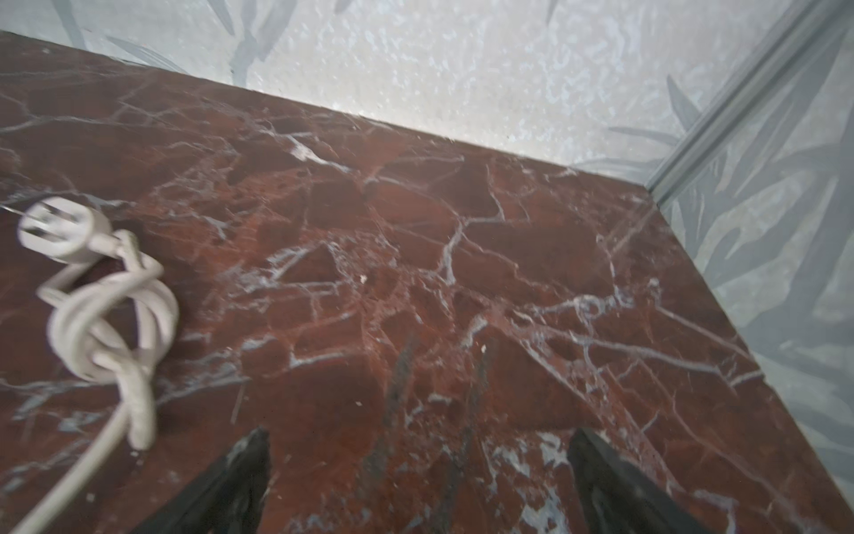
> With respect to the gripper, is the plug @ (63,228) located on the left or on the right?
For alignment with the plug @ (63,228), the direction of travel is left.
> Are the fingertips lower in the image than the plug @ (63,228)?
Yes.
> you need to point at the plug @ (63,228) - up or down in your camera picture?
The gripper, to aim squarely at the plug @ (63,228), must move in the image up.
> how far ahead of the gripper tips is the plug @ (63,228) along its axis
The axial distance from the jaws to the plug @ (63,228) is 11.4 cm.
